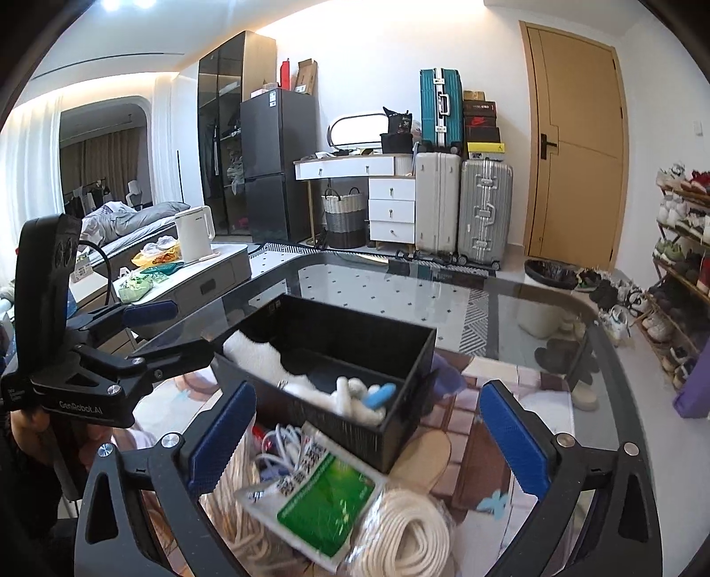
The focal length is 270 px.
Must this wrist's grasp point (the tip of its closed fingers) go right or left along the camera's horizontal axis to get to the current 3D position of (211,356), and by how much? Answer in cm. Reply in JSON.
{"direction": "left", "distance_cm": 9.5}

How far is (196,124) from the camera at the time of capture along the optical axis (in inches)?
80.45

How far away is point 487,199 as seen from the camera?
1523mm

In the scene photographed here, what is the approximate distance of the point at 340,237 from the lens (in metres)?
2.103

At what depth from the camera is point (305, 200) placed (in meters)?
2.246

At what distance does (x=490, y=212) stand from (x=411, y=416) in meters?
1.687

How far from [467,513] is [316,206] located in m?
2.500

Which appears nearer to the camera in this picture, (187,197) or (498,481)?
(498,481)

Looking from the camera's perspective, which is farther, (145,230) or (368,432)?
(145,230)

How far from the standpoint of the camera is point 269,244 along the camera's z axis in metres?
2.346

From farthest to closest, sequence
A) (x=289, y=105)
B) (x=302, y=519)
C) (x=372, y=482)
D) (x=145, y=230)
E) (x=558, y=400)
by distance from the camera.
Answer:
(x=289, y=105), (x=145, y=230), (x=558, y=400), (x=372, y=482), (x=302, y=519)

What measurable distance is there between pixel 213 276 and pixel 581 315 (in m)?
1.153

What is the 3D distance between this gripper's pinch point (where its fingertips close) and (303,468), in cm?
7.2

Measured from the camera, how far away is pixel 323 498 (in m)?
0.128

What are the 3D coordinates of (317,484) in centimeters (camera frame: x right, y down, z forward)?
(-3.0, 10.4, 13.4)

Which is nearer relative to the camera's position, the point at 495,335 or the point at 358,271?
the point at 495,335

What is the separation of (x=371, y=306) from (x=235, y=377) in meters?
0.269

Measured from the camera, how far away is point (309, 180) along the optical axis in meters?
2.057

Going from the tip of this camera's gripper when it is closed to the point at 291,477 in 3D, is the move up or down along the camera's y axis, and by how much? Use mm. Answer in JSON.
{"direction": "down", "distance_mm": 60}

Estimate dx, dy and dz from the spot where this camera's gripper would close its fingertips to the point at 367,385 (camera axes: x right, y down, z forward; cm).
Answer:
(-0.2, 4.3, 14.2)

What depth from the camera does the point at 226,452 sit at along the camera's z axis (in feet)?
0.235

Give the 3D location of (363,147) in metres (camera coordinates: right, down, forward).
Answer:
(-0.044, -1.346, 2.007)

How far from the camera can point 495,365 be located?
293mm

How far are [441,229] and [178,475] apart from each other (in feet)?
6.228

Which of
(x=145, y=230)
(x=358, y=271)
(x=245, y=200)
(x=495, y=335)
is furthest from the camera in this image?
(x=245, y=200)

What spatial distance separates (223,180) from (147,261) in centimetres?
185.5

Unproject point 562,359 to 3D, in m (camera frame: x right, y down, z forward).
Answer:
(0.258, 0.070, 0.292)
